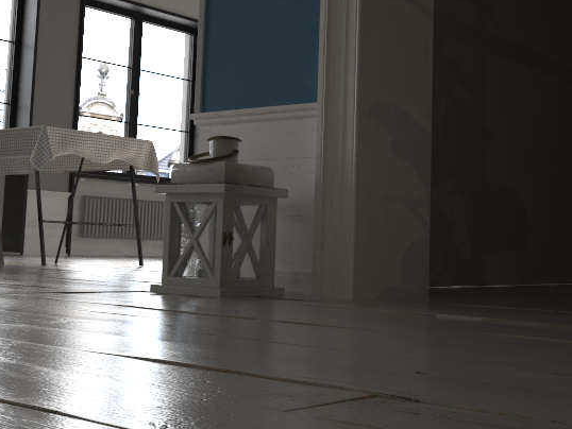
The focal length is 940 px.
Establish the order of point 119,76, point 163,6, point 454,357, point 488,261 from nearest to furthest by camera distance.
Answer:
point 454,357
point 488,261
point 163,6
point 119,76

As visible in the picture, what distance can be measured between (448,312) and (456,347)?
2.55 ft

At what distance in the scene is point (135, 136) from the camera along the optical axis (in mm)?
9965

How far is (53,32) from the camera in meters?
8.92

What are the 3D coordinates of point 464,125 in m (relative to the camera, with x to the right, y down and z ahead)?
(0.79, -0.39, 4.14)

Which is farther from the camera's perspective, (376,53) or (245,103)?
(245,103)

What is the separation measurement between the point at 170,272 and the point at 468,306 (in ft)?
2.88

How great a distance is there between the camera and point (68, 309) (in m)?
2.10

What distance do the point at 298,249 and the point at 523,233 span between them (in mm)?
1986

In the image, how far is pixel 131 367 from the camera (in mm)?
1152

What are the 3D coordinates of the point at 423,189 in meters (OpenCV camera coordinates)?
(0.45, -0.08, 3.06)

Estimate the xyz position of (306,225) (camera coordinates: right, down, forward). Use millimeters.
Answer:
(65, 33, 2917)

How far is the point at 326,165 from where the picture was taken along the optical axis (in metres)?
2.83

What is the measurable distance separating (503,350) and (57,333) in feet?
2.31

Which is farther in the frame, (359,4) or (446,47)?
(446,47)

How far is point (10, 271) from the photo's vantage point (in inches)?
171

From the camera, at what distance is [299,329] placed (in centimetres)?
176

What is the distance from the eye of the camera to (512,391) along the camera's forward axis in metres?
1.04

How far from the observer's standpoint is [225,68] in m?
3.18

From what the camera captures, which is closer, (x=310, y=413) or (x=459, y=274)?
(x=310, y=413)

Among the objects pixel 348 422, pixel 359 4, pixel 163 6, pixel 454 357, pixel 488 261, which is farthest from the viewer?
pixel 163 6

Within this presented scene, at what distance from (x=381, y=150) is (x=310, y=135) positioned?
0.23m

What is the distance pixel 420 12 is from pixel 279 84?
1.73 ft
